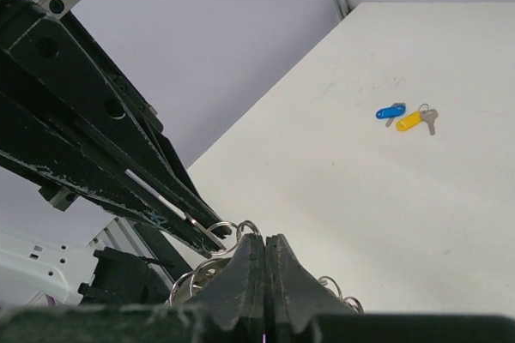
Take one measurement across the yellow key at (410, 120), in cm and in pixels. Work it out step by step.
Real size: about 4.2 cm
Endpoints: (396, 128), (420, 115)
Size in pixels = sqrt((420 - 396)^2 + (128 - 115)^2) = 27 px
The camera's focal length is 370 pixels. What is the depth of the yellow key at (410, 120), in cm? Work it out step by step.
Distance from the camera = focal length * real size / size in pixels = 370 * 4.2 / 27 = 57.6 cm
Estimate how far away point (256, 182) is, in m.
0.65
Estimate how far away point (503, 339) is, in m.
0.03
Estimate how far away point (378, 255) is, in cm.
46.2
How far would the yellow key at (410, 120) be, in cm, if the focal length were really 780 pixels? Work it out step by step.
Distance from the camera = focal length * real size / size in pixels = 780 * 4.2 / 27 = 121.3 cm
